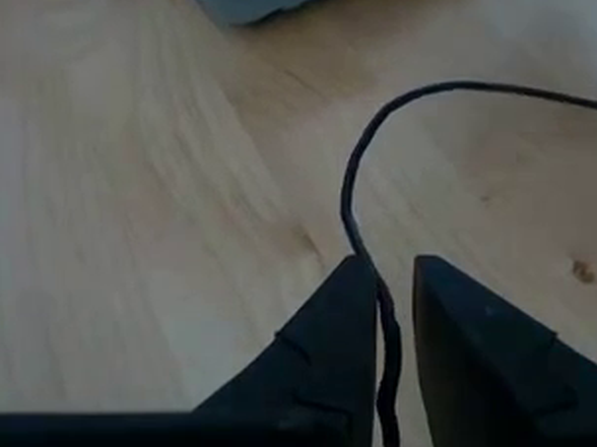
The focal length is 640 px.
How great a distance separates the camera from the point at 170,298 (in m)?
0.167

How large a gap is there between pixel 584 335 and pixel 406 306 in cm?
4.1

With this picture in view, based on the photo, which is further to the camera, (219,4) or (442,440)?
(219,4)

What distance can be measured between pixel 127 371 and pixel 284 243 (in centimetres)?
4.9

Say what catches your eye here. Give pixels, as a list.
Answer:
- cord (562, 99)

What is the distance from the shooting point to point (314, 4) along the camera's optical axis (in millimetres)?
219

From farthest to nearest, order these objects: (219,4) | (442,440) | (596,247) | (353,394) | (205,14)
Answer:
(205,14)
(219,4)
(596,247)
(442,440)
(353,394)

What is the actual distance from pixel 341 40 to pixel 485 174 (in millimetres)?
70

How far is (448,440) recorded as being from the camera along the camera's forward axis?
0.087 meters

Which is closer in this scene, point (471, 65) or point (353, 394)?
point (353, 394)

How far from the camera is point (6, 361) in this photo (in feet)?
0.540

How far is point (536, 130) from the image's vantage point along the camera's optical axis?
17.6cm

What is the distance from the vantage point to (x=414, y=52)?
0.656 feet

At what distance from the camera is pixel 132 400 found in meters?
0.154

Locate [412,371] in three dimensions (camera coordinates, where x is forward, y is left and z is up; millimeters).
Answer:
(147, -26, -33)

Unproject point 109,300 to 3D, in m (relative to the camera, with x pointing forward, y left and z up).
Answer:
(0.169, 0.048, -0.020)

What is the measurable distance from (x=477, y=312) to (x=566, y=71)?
13.2 cm

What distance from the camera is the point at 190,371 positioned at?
155 millimetres
